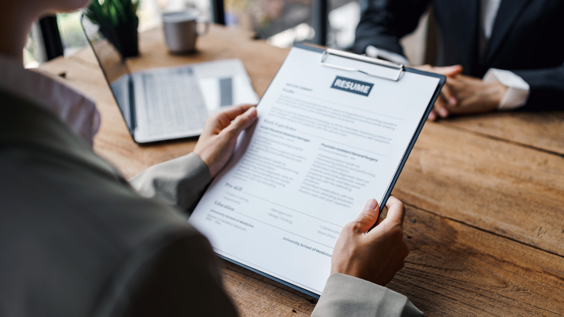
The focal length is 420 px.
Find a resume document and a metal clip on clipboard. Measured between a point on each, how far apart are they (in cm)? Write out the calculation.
Resume document: pixel (310, 164), depth ≈ 51.0 cm
Metal clip on clipboard: pixel (362, 59), depth ≈ 56.2 cm
Gap across the image ≈ 15.6 cm
Depth gap = 56.2 - 51.0 = 5.2 cm
Distance = √(gap across the image² + depth gap²) = √(15.6² + 5.2²) = 16.4 cm
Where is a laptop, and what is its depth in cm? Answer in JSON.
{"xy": [168, 91], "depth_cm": 77.3}
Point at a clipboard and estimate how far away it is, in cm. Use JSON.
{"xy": [323, 62], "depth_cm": 58.2}
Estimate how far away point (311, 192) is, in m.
0.49
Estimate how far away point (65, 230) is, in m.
0.24
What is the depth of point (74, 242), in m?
0.23
